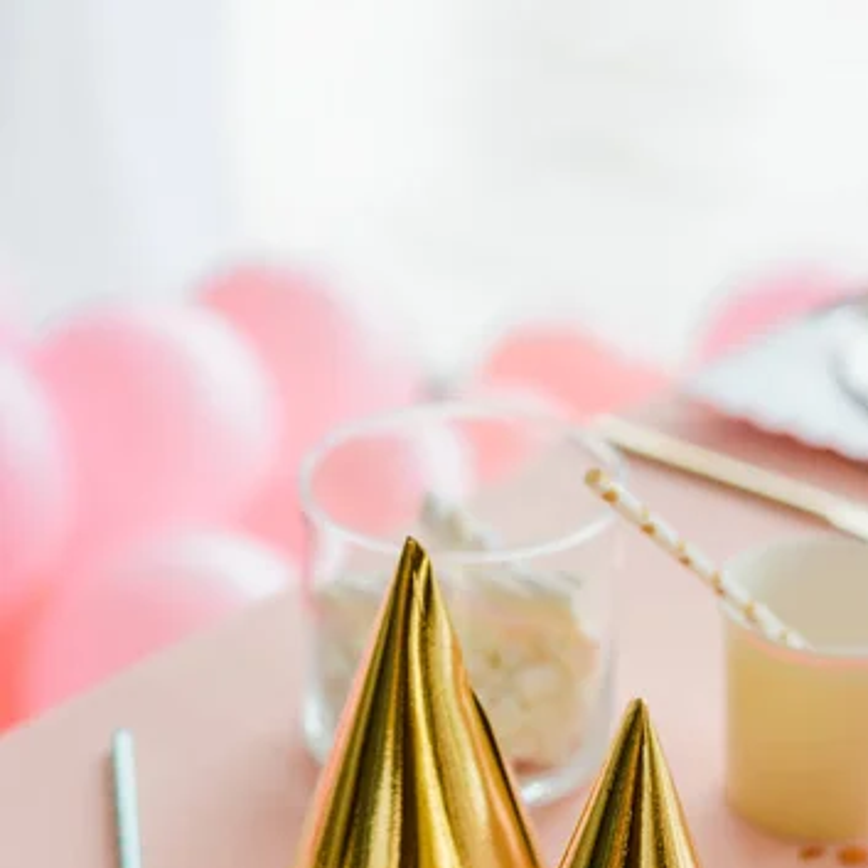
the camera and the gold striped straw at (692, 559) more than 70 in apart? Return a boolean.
false
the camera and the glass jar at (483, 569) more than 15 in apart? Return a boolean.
true
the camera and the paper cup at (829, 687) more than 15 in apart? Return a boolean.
true
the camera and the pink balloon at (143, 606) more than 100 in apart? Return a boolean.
false
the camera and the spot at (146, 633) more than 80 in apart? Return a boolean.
false
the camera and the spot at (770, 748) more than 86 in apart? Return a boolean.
false
